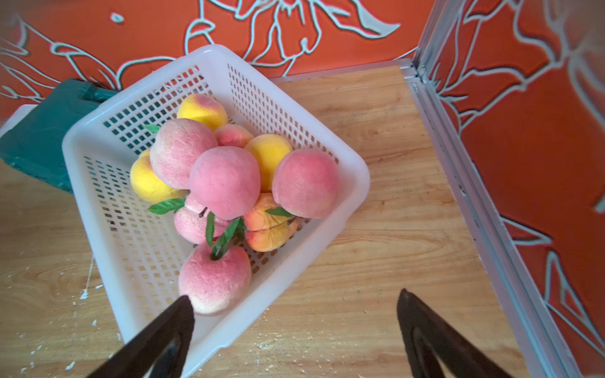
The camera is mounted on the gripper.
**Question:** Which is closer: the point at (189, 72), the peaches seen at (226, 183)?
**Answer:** the peaches seen at (226, 183)

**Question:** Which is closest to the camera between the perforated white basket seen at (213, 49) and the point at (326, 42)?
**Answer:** the perforated white basket seen at (213, 49)

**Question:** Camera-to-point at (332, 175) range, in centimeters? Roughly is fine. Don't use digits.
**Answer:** twenty-two centimetres

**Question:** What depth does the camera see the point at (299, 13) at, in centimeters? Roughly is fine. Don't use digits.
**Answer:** thirty-nine centimetres

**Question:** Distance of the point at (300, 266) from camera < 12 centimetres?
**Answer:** nope

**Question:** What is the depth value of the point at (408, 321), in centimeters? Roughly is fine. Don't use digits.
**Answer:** nine centimetres

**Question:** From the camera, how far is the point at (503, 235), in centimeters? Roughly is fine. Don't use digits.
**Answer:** thirty-one centimetres

